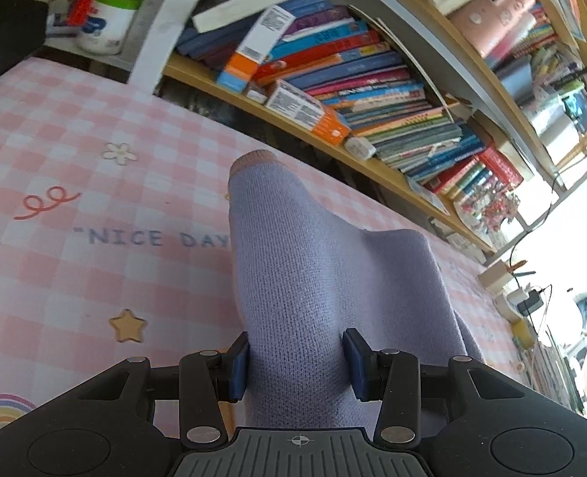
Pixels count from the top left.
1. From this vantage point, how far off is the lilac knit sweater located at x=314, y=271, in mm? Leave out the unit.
146
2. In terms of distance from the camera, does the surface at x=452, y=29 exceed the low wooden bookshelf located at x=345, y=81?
No
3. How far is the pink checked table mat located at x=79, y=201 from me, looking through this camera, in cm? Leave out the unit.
23.1
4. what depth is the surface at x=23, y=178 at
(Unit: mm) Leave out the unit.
205
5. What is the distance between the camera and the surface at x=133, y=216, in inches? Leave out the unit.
10.1
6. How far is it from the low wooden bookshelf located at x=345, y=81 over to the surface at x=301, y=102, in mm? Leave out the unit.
100
